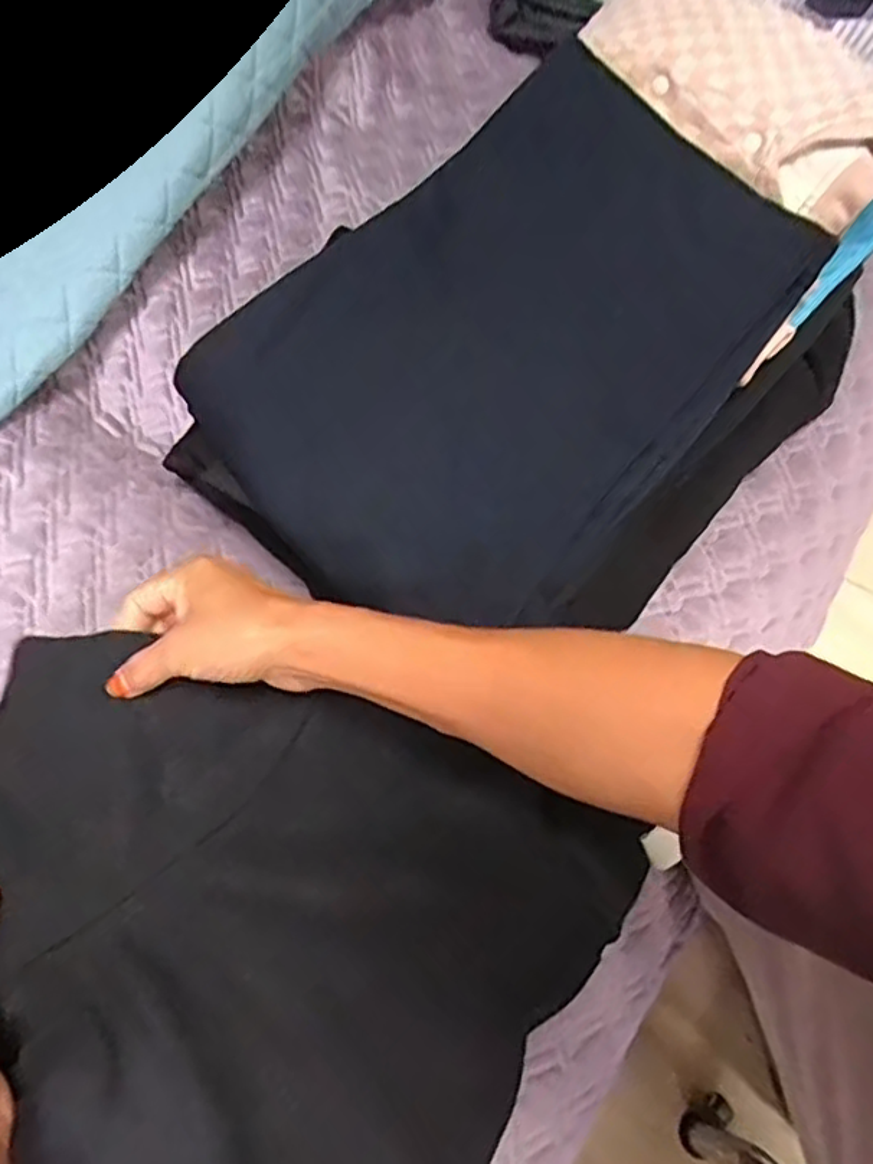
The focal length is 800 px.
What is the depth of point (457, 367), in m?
0.482
